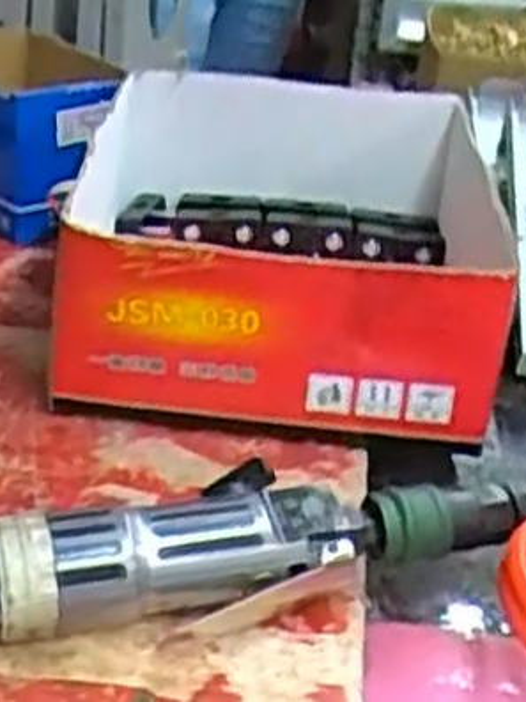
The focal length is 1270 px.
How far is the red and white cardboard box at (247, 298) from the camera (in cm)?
66.7
